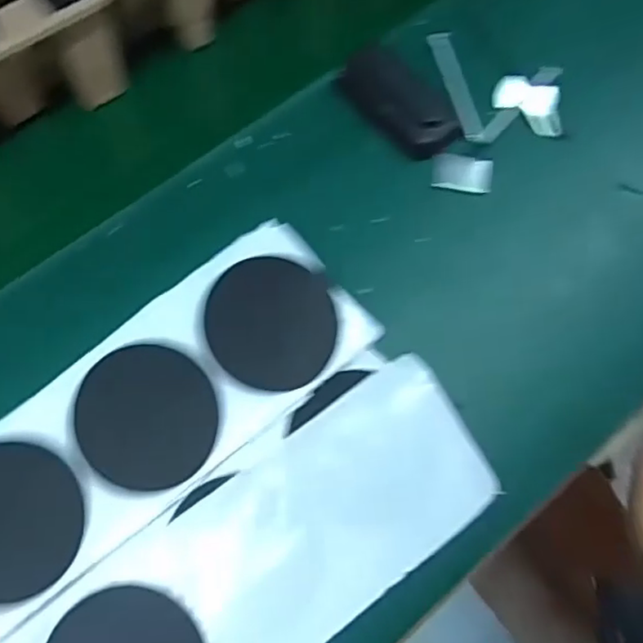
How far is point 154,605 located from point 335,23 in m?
0.563

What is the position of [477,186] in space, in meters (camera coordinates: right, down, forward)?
(0.122, -0.106, 0.488)

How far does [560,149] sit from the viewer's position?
511 mm

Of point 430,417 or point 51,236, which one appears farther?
point 51,236

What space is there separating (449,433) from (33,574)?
265 millimetres

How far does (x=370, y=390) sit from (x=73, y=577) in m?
0.213

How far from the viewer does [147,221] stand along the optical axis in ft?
1.505

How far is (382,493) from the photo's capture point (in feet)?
1.309

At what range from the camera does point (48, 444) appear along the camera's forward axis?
382 mm

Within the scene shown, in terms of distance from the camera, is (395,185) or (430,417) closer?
(430,417)

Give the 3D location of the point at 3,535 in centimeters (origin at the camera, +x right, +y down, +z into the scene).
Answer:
(-18.9, 12.7, 36.5)

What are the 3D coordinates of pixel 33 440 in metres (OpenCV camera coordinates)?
(-0.181, 0.075, 0.383)

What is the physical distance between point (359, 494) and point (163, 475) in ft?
0.405

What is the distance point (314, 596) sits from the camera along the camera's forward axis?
0.390 meters

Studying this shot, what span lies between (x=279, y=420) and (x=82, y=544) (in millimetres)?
138

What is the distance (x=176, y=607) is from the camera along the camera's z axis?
1.208 feet

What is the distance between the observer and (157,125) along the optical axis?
54.3 cm

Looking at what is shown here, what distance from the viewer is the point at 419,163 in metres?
0.484

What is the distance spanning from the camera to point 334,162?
1.583 ft

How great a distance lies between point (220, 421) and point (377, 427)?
3.99 inches
